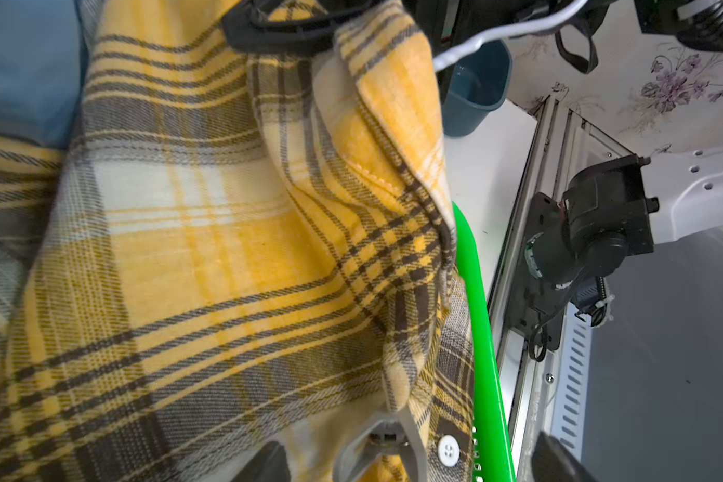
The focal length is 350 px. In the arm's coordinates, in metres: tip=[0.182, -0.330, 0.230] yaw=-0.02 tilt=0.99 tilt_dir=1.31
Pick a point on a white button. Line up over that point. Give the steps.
White button: pixel (448, 450)
Spot straight below the gripper: (375, 456)
Gap right in the image ≈ 0.046 m
Gap up in the image ≈ 0.002 m
Image right, in the arm's axes = (cos(yaw), sin(yaw)) = (cos(-0.02), sin(-0.02)) = (1.000, -0.020)
Image up, in the arm's axes = (-sin(yaw), cos(yaw)) = (0.020, 1.000)
Move = gap right × image right + gap up × image up = 0.046 × (1.000, -0.020) + 0.002 × (0.020, 1.000) = (0.046, 0.001) m
New position = tip + move = (0.182, -0.330) + (0.046, 0.001) = (0.228, -0.329) m
Distance to move = √(0.046² + 0.001²) = 0.046 m
Lined up to begin with (within 0.02 m)? 0.046 ≥ 0.02, so no
